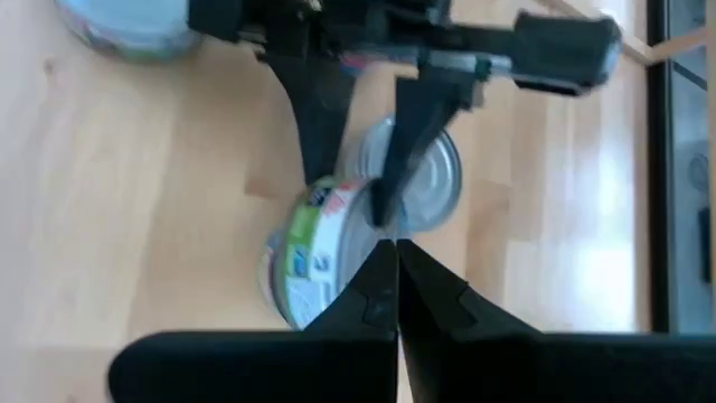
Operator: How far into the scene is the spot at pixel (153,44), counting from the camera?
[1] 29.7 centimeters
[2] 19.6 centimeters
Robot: [2] 19.6 centimeters
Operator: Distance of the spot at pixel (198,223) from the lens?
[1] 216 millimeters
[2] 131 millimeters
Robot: [1] 216 millimeters
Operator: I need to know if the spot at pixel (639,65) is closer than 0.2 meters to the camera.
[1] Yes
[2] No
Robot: [2] No
